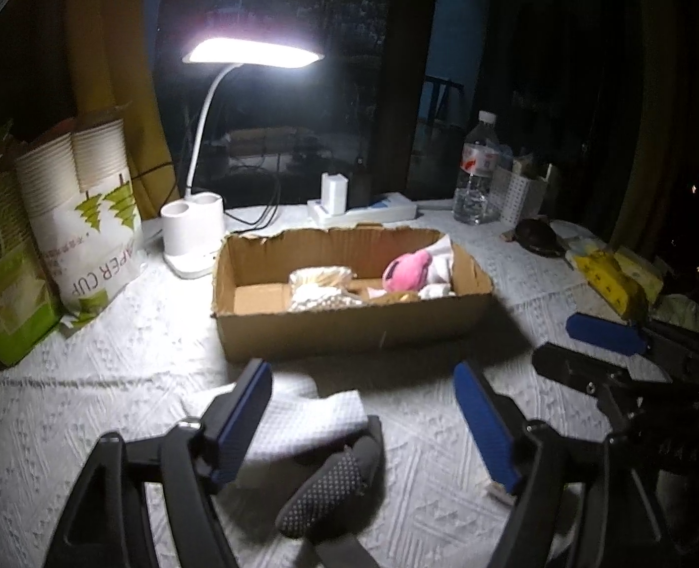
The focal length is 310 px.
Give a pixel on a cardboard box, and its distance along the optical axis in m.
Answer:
(353, 327), 0.254 m

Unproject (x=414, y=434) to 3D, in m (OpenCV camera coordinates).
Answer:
(0.052, 0.122, 0.220)

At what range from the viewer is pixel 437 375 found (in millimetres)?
270

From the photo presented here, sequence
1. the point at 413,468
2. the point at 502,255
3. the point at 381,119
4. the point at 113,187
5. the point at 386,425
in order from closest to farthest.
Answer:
1. the point at 413,468
2. the point at 386,425
3. the point at 113,187
4. the point at 502,255
5. the point at 381,119

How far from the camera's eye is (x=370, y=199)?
538mm

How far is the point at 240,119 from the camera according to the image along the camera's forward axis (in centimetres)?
45.1

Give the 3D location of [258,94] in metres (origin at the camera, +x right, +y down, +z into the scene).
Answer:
(-0.162, -0.331, 0.442)

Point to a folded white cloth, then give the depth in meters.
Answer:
(308, 424), 0.179 meters

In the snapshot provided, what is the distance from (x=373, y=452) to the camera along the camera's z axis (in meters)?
0.19

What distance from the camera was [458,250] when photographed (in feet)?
1.11

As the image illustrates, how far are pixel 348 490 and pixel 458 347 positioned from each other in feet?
0.64

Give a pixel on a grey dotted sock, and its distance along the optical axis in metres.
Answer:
(331, 488), 0.156 metres

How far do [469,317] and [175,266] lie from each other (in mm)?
354

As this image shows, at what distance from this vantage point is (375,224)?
1.153 feet

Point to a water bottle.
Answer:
(477, 171)

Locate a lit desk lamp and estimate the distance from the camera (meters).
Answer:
(199, 245), 0.377 meters

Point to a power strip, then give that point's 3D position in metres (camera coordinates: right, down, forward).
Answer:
[370,212], at (0.035, -0.120, 0.501)

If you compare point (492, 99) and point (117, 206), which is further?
point (492, 99)

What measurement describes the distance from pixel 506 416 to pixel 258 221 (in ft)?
1.51

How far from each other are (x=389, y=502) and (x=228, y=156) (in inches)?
21.48

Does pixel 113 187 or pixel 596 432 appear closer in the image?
pixel 596 432

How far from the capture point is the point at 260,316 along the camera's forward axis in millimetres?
220

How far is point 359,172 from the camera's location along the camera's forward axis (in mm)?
464
